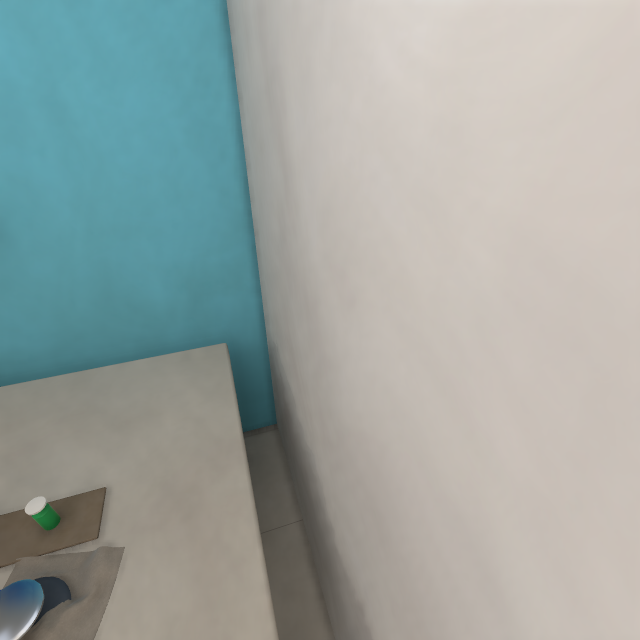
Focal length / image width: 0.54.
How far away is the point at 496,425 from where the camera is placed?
22.7 cm

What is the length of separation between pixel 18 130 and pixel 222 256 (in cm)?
63.7

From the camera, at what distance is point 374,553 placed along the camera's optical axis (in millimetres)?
557

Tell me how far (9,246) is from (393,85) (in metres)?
1.309

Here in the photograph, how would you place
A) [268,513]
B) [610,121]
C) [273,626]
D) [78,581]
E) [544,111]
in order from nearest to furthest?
1. [610,121]
2. [544,111]
3. [273,626]
4. [78,581]
5. [268,513]

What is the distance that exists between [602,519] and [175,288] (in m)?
1.373

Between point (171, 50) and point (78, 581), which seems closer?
point (78, 581)

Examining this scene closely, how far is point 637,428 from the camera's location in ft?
0.475

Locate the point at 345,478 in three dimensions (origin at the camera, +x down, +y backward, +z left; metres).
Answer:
(0.286, -0.650, -0.046)

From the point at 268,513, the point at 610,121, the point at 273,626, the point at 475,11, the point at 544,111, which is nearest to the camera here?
the point at 610,121

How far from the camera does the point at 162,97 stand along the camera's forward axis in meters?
1.012

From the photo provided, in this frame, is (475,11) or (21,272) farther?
(21,272)

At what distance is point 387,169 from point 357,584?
30.63 inches

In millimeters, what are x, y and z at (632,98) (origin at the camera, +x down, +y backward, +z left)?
(-77, -126, -109)

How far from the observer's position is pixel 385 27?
0.263 metres

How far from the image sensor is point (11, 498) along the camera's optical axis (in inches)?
36.18

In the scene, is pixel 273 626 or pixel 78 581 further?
pixel 78 581

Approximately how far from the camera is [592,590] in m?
0.180

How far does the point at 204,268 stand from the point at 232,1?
0.774 metres

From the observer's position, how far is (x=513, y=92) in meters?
0.171

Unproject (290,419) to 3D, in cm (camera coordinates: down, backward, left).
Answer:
(36.2, -131.3, 10.7)

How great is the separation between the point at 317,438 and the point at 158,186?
0.908 m

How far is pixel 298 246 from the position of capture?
66.7cm
